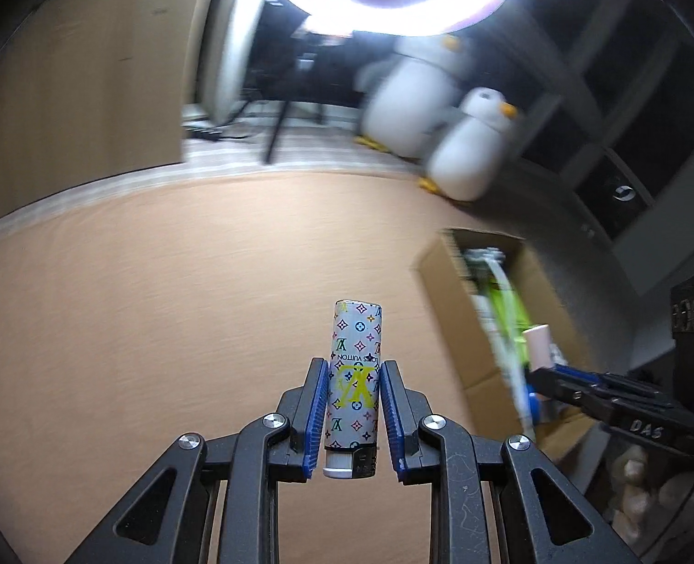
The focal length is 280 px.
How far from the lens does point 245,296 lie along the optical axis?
0.245m

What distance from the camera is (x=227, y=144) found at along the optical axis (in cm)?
36.8

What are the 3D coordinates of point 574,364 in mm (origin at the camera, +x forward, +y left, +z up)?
(279, -308, -110)

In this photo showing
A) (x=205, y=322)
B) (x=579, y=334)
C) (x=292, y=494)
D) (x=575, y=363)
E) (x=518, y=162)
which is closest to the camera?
(x=292, y=494)

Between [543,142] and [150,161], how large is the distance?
4.205 ft

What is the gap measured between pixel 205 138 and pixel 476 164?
0.433 meters

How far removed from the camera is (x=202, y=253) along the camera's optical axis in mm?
254

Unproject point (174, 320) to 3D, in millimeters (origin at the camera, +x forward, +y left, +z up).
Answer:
(209, 148, -33)

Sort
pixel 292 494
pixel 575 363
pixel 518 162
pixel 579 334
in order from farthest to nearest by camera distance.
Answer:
pixel 518 162, pixel 579 334, pixel 575 363, pixel 292 494

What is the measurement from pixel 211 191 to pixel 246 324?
18.0 cm

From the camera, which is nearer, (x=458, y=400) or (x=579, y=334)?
(x=458, y=400)

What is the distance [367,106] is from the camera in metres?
0.446

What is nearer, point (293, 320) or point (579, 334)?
point (293, 320)

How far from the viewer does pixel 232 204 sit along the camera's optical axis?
0.301 metres

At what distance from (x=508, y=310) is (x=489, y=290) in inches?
1.49

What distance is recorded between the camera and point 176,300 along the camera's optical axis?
8.63 inches

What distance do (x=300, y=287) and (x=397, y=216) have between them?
0.188 metres

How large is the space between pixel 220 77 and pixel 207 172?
171 mm

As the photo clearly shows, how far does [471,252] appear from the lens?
1.074 feet

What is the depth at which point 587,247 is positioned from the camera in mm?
709

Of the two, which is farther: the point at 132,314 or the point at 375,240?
the point at 375,240

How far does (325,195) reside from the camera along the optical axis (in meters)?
0.360

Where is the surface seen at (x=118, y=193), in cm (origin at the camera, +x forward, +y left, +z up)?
(25.7, 29.0, 11.4)
